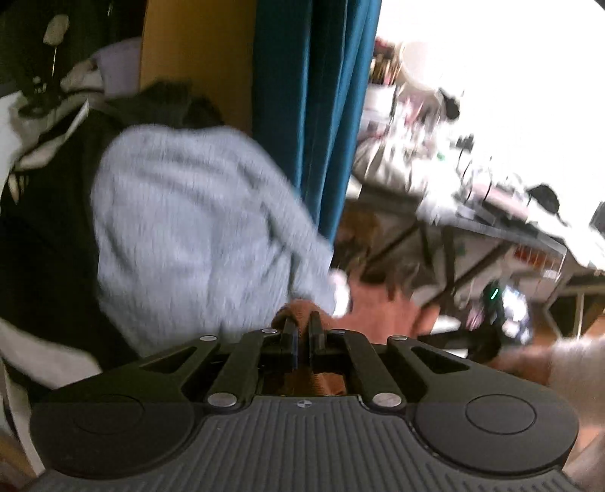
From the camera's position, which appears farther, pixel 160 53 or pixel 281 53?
pixel 160 53

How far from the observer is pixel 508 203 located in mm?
785

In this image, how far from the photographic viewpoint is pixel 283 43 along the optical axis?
1.134ft

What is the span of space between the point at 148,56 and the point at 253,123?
298 mm

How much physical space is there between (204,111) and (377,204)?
0.424m

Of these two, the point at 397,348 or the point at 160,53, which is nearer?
the point at 397,348

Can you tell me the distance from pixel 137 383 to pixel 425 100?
110.0 cm

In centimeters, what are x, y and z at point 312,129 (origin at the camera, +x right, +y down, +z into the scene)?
(1.7, -20.0, 44.0)

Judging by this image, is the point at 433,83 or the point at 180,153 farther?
the point at 433,83

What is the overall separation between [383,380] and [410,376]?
10mm

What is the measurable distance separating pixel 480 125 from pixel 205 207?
1248mm

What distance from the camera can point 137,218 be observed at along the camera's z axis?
0.248 metres

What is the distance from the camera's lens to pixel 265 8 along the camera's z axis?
31.4 centimetres

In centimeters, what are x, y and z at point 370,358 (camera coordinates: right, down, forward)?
(2.1, 3.3, 8.0)

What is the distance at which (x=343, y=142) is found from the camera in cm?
49.5

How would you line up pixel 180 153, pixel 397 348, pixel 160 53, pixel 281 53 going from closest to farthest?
pixel 397 348 → pixel 180 153 → pixel 281 53 → pixel 160 53

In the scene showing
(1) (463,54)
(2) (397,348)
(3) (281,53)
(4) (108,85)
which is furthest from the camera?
(1) (463,54)

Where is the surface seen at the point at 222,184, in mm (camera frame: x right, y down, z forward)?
(-96, -77, 322)

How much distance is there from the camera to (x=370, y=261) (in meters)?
1.233

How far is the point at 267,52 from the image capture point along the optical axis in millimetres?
366

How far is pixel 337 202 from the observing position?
22.33 inches

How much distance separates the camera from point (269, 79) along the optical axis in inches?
15.50

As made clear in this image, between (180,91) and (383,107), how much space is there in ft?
2.143
